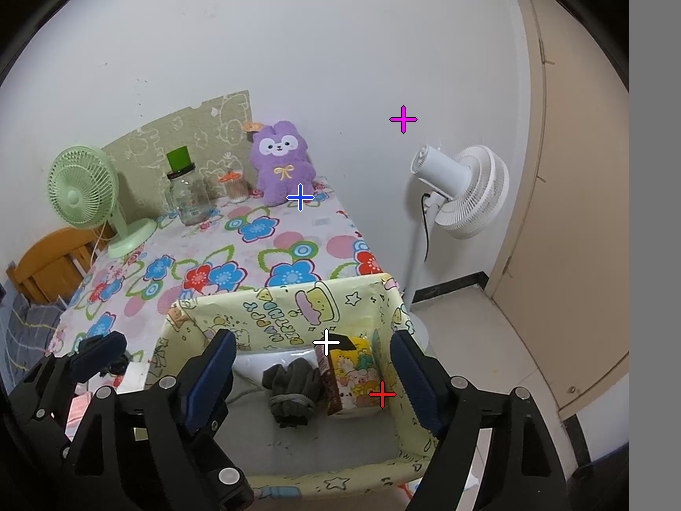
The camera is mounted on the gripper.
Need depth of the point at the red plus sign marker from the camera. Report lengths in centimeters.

17.8 centimetres.

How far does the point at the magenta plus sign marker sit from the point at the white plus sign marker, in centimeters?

68.0 centimetres.

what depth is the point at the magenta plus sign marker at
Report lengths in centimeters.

57.9 centimetres.

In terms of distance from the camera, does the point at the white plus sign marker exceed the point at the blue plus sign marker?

No.

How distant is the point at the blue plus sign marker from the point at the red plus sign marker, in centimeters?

45.4 centimetres.

